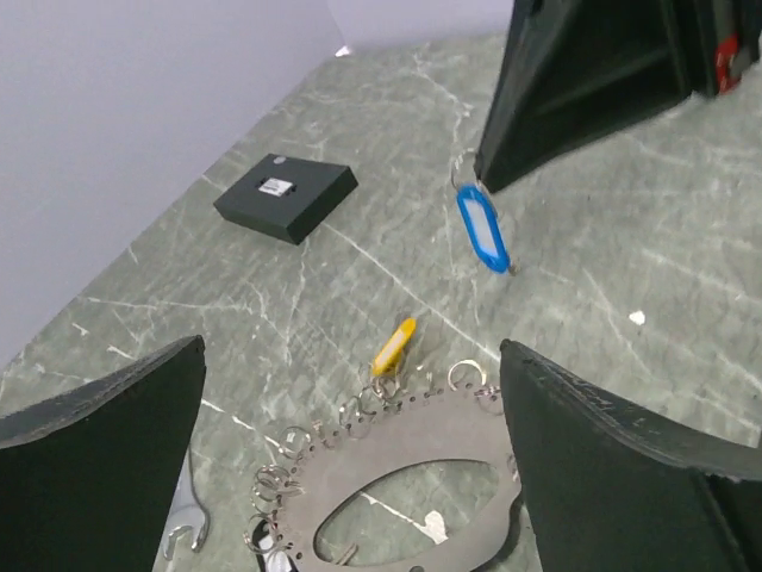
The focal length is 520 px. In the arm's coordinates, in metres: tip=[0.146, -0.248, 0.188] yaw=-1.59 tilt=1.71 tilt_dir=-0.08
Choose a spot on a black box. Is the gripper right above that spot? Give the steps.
Black box: pixel (286, 197)
Going straight down, the gripper lands at: (491, 563)
Gap right in the image ≈ -0.154 m
Gap up in the image ≈ 0.380 m
Image right, in the arm's axes = (cos(yaw), sin(yaw)) = (cos(-1.59), sin(-1.59)) = (-0.019, -1.000)
Image up, in the arm's axes = (-sin(yaw), cos(yaw)) = (1.000, -0.019)
Move = gap right * image right + gap up * image up = -0.154 * (-0.019, -1.000) + 0.380 * (1.000, -0.019) = (0.383, 0.147) m
Target = tip + move = (0.146, -0.248) + (0.383, 0.147) = (0.529, -0.101) m
Length of the move = sqrt(0.383^2 + 0.147^2) = 0.410 m
Lined up (within 0.02 m)? 0.410 >= 0.02, so no
